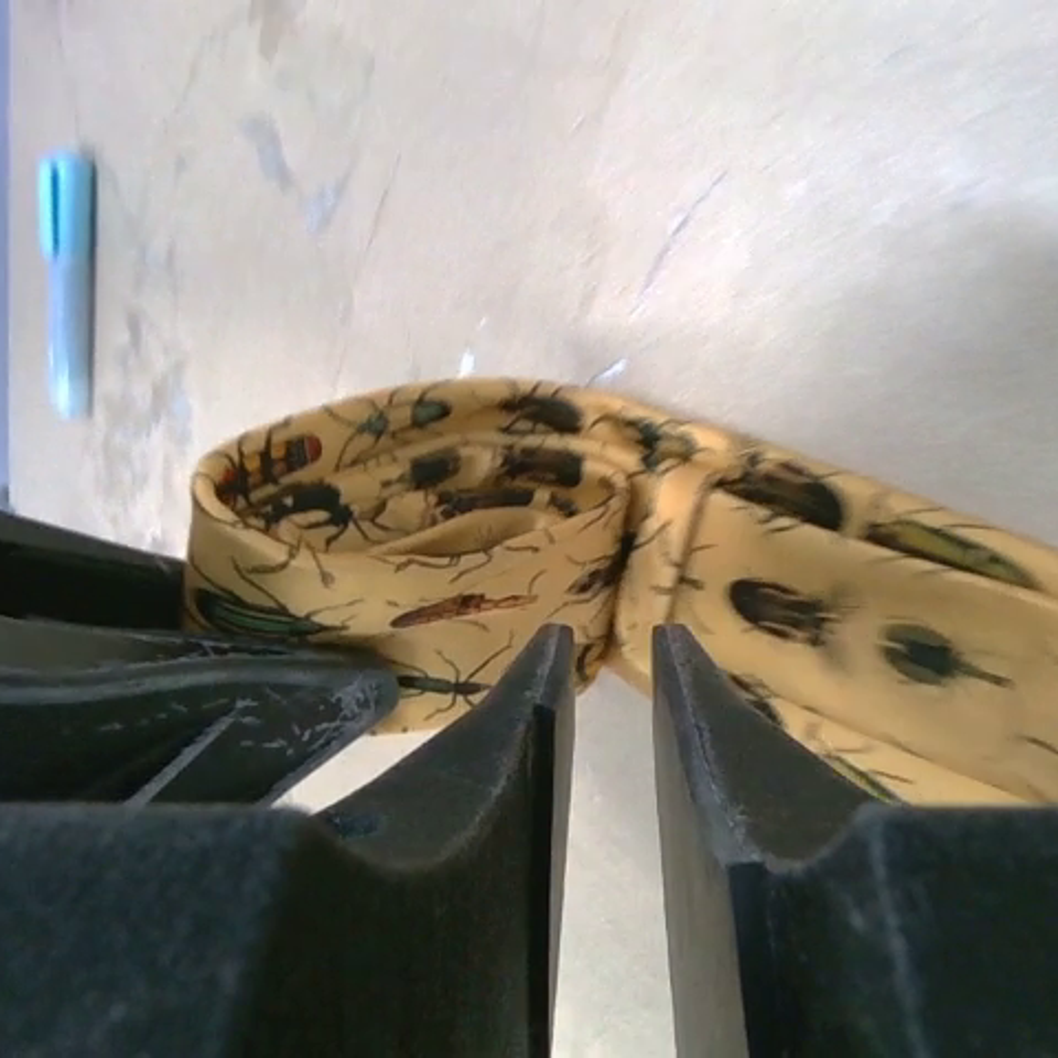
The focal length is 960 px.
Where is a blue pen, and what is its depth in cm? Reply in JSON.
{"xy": [69, 197], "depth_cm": 41.6}
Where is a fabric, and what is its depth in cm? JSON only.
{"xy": [437, 516], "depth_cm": 20.0}
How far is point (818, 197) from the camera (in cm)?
17.7
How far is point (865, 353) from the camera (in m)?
0.175
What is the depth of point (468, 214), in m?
0.247
